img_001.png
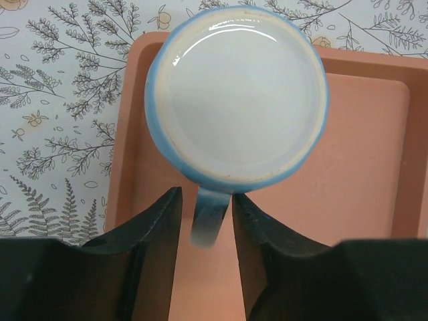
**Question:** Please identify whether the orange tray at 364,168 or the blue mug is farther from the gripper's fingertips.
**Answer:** The orange tray

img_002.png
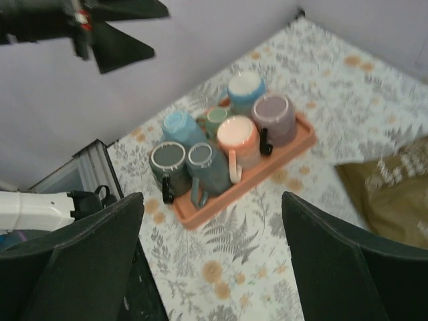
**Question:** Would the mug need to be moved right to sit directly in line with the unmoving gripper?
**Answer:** Yes

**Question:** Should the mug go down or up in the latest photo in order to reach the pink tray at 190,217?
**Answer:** Down

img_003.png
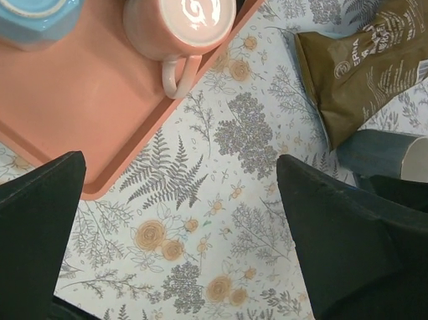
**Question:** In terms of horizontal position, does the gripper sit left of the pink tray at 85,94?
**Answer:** No

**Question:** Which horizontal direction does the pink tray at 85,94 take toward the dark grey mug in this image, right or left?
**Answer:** Right

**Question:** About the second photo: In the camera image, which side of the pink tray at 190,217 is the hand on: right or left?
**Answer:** Right

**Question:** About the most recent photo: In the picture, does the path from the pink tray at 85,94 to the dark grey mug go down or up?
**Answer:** Down

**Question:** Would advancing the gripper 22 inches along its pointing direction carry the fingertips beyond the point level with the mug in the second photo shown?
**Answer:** Yes

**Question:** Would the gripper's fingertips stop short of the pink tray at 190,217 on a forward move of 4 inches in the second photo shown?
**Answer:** Yes

